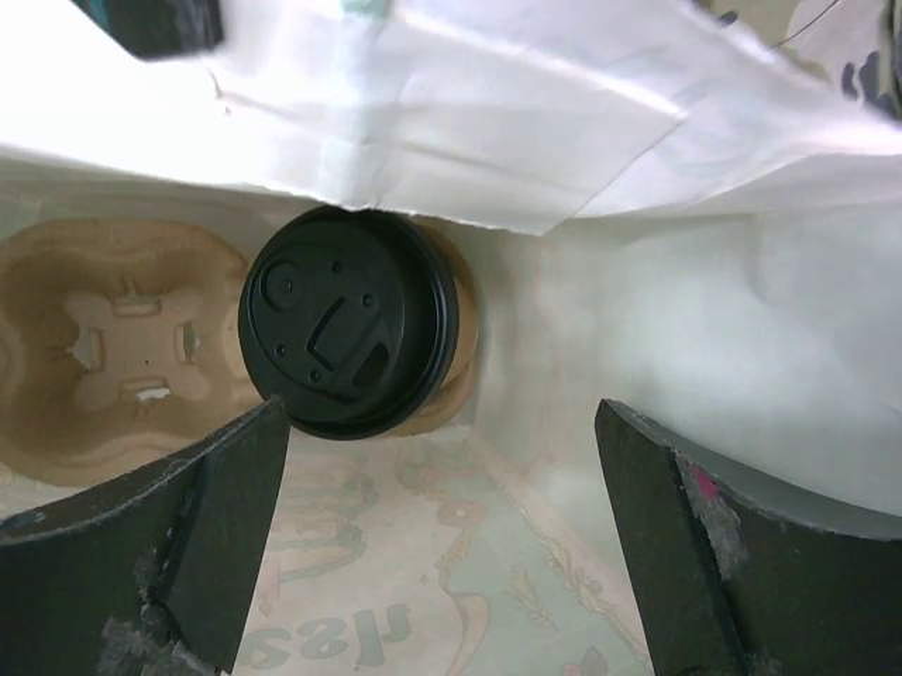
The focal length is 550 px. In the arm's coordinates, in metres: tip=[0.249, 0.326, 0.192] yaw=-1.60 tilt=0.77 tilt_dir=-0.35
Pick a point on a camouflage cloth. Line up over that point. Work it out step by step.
Camouflage cloth: at (840, 41)
Spot straight below the gripper: (404, 381)
Offset right in the picture: about 0.294 m
Offset up in the picture: about 0.175 m
Picture right, in the arm's axes = (cos(yaw), sin(yaw)) = (cos(-1.60), sin(-1.60)) = (-0.029, -1.000)
Picture up, in the arm's axes = (-sin(yaw), cos(yaw)) = (1.000, -0.029)
Move = offset right * picture right + offset up * picture up = 0.294 * (-0.029, -1.000) + 0.175 * (1.000, -0.029) = (0.166, -0.299) m
New position = tip + move = (0.249, 0.326) + (0.166, -0.299) = (0.415, 0.027) m
Length of the move = sqrt(0.166^2 + (-0.299)^2) = 0.342 m
Lined up before moving (within 0.02 m)? 0.342 >= 0.02, so no
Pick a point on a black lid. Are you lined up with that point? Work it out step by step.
Black lid: at (348, 317)
Spot straight below the gripper: (404, 381)
Offset right in the picture: about -0.018 m
Offset up in the picture: about 0.022 m
Picture right, in the arm's axes = (cos(yaw), sin(yaw)) = (cos(-1.60), sin(-1.60)) = (-0.029, -1.000)
Picture up, in the arm's axes = (-sin(yaw), cos(yaw)) = (1.000, -0.029)
Move = offset right * picture right + offset up * picture up = -0.018 * (-0.029, -1.000) + 0.022 * (1.000, -0.029) = (0.023, 0.017) m
New position = tip + move = (0.249, 0.326) + (0.023, 0.017) = (0.272, 0.343) m
Length of the move = sqrt(0.023^2 + 0.017^2) = 0.029 m
Lined up (within 0.02 m)? 0.029 >= 0.02, so no
